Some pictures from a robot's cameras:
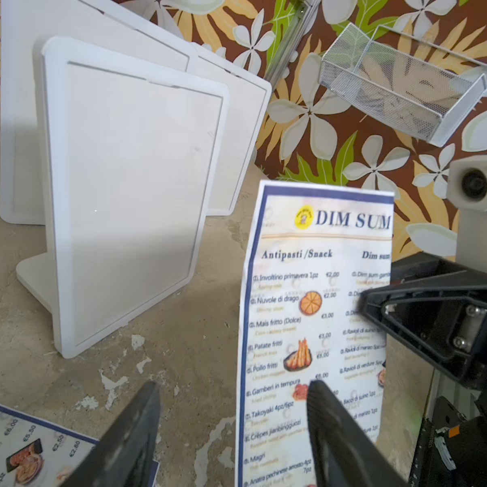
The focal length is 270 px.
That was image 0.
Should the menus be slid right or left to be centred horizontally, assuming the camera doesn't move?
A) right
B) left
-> B
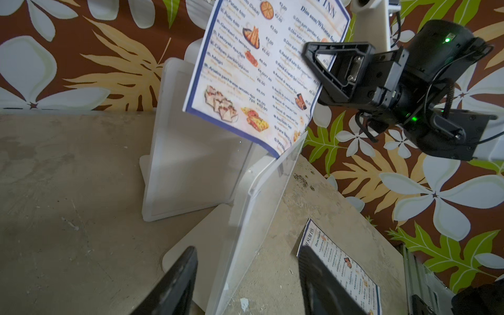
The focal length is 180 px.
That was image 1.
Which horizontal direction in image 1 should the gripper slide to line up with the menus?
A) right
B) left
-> A
